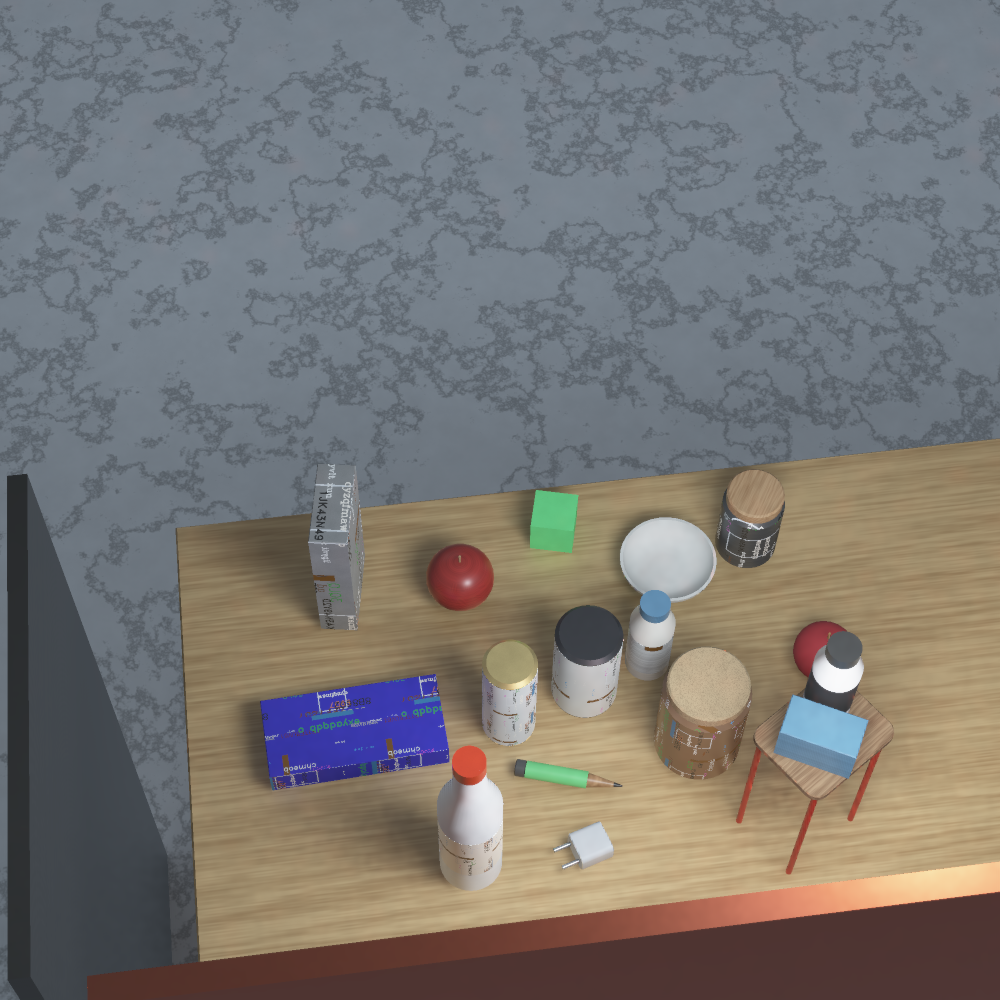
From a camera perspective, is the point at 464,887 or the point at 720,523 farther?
the point at 720,523

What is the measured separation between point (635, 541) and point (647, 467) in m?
1.163

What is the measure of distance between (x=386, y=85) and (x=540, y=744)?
1998 millimetres

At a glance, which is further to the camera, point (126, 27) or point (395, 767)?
point (126, 27)

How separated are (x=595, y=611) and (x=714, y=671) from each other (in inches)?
5.14

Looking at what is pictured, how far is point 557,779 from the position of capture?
192.4cm

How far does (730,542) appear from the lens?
203.1cm

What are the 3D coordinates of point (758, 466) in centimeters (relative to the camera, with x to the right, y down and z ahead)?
(28.0, -3.6, 213.4)

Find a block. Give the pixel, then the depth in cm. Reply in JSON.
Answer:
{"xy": [553, 521], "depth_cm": 204.3}

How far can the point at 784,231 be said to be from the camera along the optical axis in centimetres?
348.3

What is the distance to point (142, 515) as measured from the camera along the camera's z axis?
3.164 m

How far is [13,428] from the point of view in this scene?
10.668 ft

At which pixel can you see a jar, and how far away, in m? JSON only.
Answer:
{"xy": [750, 518], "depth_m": 1.981}

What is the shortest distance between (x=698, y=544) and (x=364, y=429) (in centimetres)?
127.7

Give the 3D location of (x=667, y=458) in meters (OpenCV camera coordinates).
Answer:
(0.275, -0.068, 3.228)

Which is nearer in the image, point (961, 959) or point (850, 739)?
point (961, 959)

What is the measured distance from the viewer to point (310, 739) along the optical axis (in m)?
1.924

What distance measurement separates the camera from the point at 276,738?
1.925 meters

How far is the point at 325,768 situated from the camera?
6.262 ft
